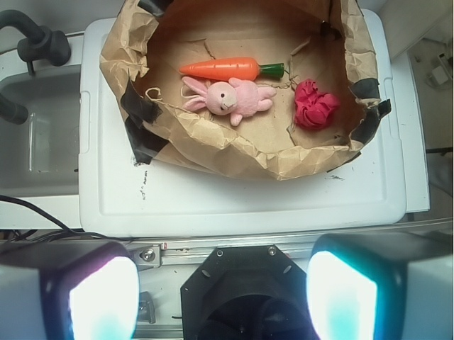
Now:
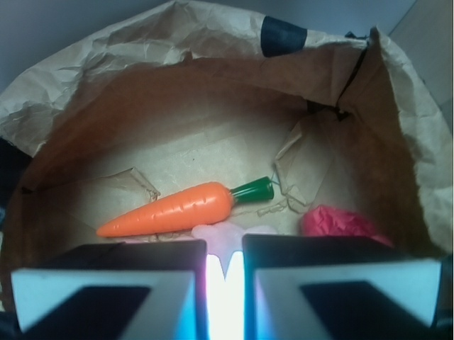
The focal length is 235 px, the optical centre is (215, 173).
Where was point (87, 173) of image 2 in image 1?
[177, 38]
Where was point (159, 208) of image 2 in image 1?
[217, 63]
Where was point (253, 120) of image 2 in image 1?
[284, 31]
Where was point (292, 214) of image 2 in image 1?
[292, 92]
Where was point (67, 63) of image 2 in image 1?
out of view
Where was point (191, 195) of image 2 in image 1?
[236, 60]
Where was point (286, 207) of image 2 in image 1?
[289, 87]
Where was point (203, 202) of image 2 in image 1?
[243, 65]
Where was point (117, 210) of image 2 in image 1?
[190, 63]
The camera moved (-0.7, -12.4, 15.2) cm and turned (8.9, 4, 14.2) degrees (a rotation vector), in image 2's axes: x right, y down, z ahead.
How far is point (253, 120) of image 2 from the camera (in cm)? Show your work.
Match in image 1: (284, 31)
Lens distortion: too large to triangulate
Depth ≈ 22.6 cm
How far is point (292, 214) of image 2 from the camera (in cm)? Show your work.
Match in image 1: (292, 92)
Lens distortion: small
Corrected for the turn = (292, 92) rotated by (-8.9, -4, -14.2) degrees = (255, 119)
Parallax in y = 119 - 214 = -95 px
Pixels from centre = 119 - 173 = -54 px
Depth = (focal length · move down - pixels from centre · move ahead) / parallax = (235 · (-12.4) - (-54) · 15.2) / (-95) = (-2914 - (-820.8)) / (-95) = -2093.2 / (-95) = 22.0 cm
